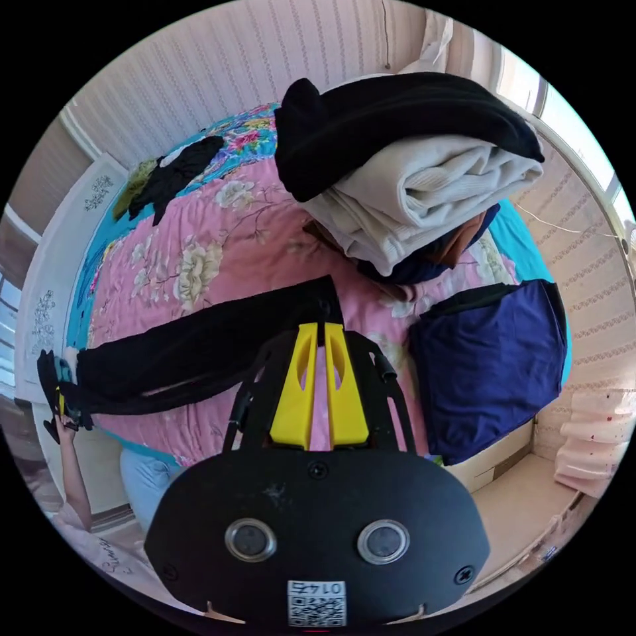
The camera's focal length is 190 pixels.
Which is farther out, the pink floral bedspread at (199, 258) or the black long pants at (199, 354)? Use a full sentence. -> Between the pink floral bedspread at (199, 258) and the black long pants at (199, 354), the greater distance from the camera belongs to the pink floral bedspread.
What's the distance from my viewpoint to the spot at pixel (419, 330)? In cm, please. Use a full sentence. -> The spot at pixel (419, 330) is at a depth of 25.5 centimeters.
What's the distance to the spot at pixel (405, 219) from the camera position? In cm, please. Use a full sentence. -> Seen from the camera, the spot at pixel (405, 219) lies at a depth of 11.4 centimeters.
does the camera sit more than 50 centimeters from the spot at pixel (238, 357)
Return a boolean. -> false
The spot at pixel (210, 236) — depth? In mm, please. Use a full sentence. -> The spot at pixel (210, 236) lies at roughly 391 millimeters from the camera.
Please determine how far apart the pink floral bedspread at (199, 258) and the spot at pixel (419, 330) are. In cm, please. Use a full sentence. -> From the pink floral bedspread at (199, 258) to the spot at pixel (419, 330) it is 48.8 centimeters.
